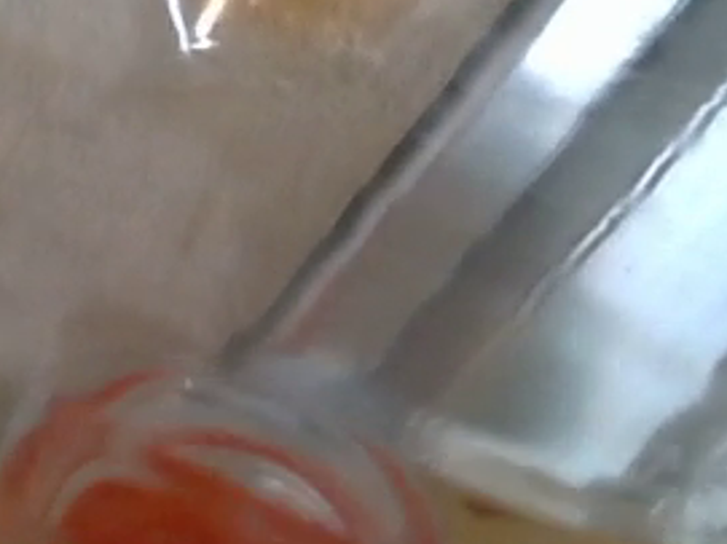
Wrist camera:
Q: What distance separates pixel (x=524, y=247) from the camera?
A: Approx. 9.7 centimetres
Q: What is the distance between pixel (x=350, y=25) and pixel (x=543, y=293), measured point to point?
A: Approx. 3.2 centimetres
Q: Is the gap between the camera and pixel (x=484, y=30) smaller than 18 centimetres? (yes/no)
A: Yes
Q: How far off is pixel (x=543, y=293) from whoever took this picture?
A: Approx. 10.0 centimetres
Q: Depth to pixel (x=350, y=25), please.
A: Approx. 8.4 centimetres
